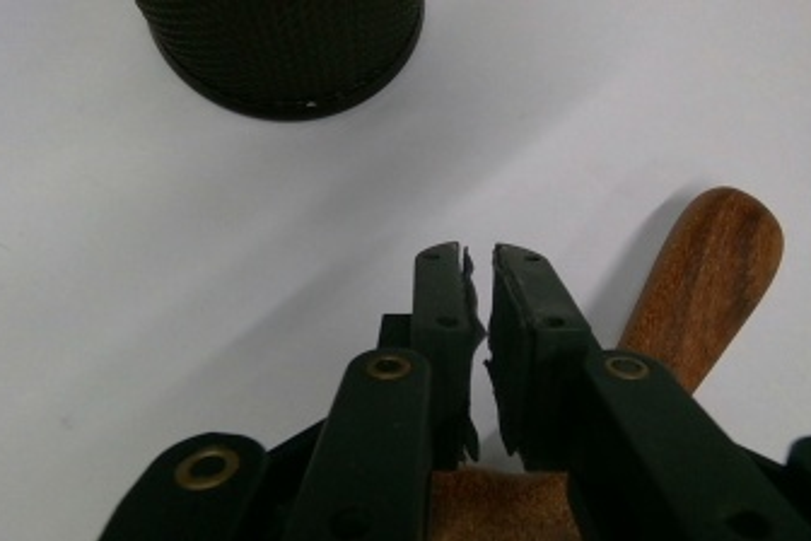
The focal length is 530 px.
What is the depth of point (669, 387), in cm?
6.8
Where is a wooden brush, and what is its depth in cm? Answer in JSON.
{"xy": [503, 527], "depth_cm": 10.5}
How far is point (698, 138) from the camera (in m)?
0.170
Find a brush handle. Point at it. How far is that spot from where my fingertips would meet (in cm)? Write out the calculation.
Where the fingertips would meet: at (488, 299), depth ≈ 11.2 cm
Brush handle: at (718, 264), depth ≈ 13.7 cm
Forward = object depth - fingertip depth = 13.7 - 11.2 = 2.5 cm
Right of the fingertips ≈ 6.2 cm
Down from the fingertips ≈ -0.9 cm
Straight-line distance = sqrt(forward^2 + right^2 + down^2) = sqrt(2.5^2 + 6.2^2 + (-0.9)^2) = 6.7 cm
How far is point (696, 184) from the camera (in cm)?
16.6
